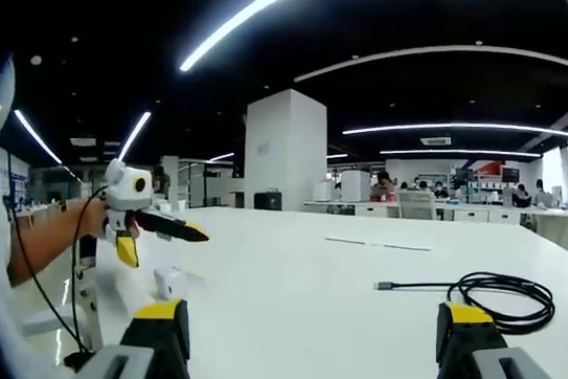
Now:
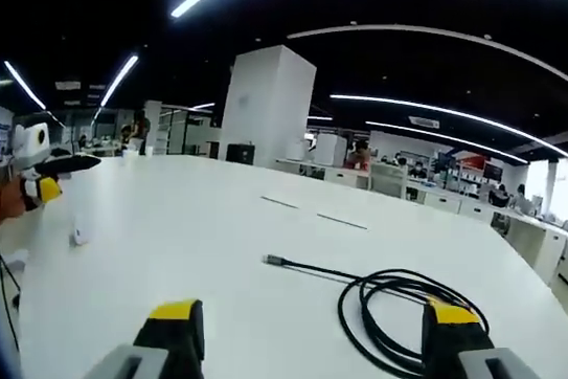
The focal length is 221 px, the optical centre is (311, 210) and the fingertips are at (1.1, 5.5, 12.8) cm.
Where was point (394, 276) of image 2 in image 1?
[474, 278]
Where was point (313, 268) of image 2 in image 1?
[418, 285]
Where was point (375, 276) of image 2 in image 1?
[463, 281]
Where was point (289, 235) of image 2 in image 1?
[376, 265]
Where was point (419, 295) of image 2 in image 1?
[499, 287]
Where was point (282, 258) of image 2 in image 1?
[391, 282]
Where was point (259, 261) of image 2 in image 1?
[371, 289]
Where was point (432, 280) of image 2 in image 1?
[500, 274]
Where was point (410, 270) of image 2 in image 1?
[481, 271]
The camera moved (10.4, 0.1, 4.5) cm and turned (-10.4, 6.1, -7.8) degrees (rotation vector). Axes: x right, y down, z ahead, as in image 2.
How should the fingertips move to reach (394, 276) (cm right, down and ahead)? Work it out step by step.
Same point in image 1: (474, 278)
Lens distortion: too large to triangulate
Estimated depth ≈ 26.0 cm
Right of the camera ≈ 10.7 cm
Down from the camera ≈ 8.6 cm
Offset = (right, down, depth) - fingertips = (10.7, 8.6, 26.0) - (1.1, 5.5, 12.8) = (9.6, 3.1, 13.2) cm
Between the fingers? no
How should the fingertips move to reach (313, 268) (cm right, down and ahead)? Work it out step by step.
Same point in image 1: (418, 285)
Lens distortion: too large to triangulate
Estimated depth ≈ 25.8 cm
Right of the camera ≈ 0.2 cm
Down from the camera ≈ 7.0 cm
Offset = (right, down, depth) - fingertips = (0.2, 7.0, 25.8) - (1.1, 5.5, 12.8) = (-0.9, 1.5, 13.0) cm
Between the fingers? no
